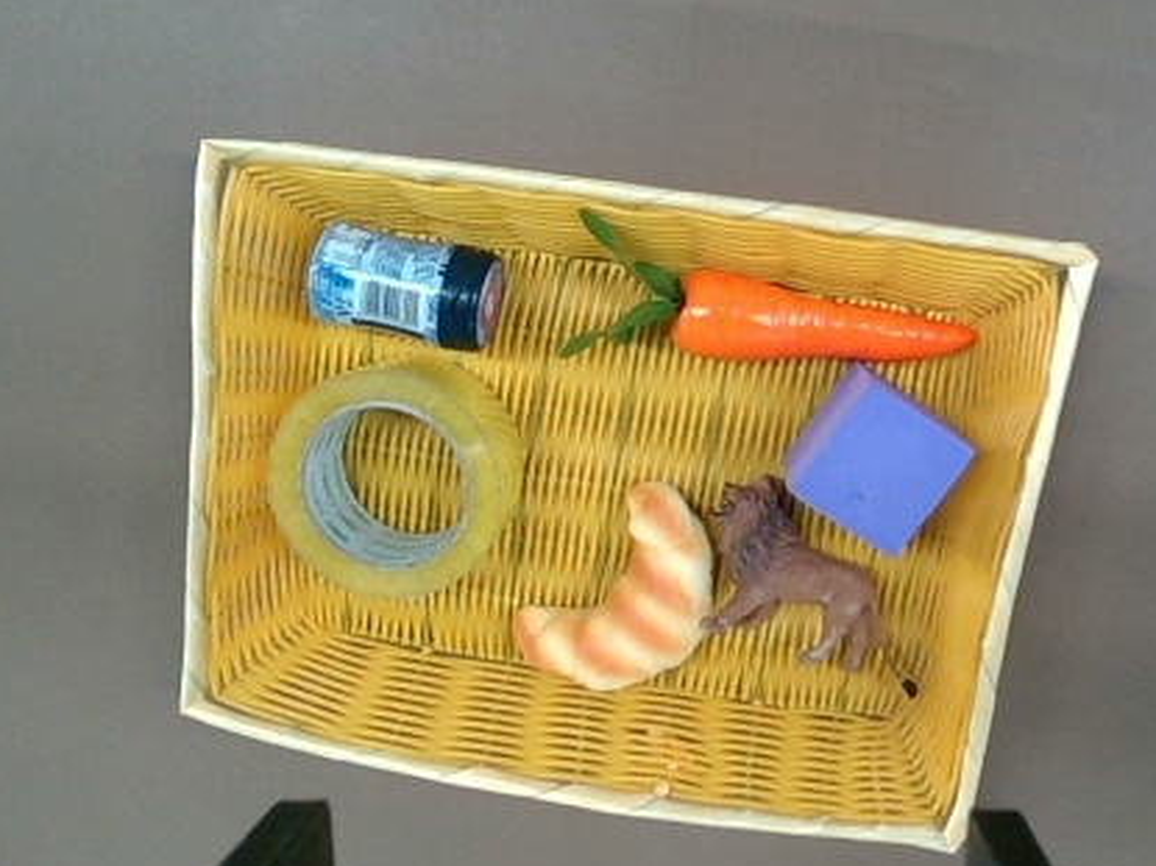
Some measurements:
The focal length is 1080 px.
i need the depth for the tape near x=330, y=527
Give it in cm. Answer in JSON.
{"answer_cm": 52.3}
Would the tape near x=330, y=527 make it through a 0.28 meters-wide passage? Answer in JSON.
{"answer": true}
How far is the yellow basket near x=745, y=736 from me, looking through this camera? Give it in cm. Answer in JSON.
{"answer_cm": 55.2}
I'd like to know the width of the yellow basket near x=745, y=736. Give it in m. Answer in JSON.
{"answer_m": 0.382}
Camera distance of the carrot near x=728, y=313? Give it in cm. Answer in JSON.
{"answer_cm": 49.4}
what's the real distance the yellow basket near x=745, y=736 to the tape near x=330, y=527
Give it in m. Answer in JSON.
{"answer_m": 0.232}
